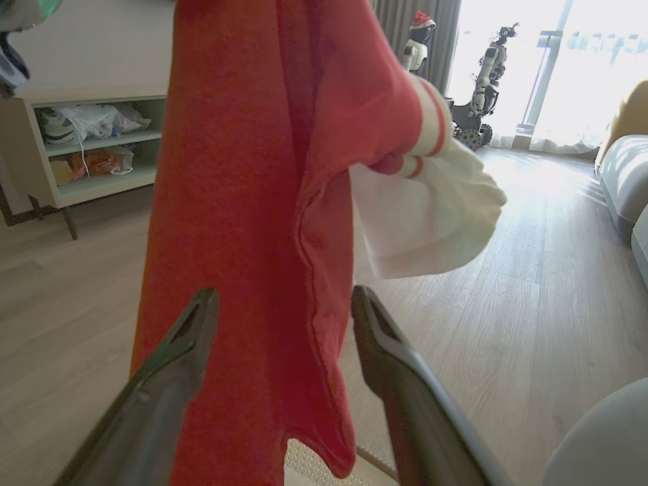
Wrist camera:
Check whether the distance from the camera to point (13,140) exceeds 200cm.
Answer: No
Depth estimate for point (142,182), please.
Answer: I'd estimate 1.404m.
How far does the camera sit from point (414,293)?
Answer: I'd say 1.080m.
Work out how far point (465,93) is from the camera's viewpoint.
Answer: Its depth is about 3.186m.
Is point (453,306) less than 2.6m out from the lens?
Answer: Yes
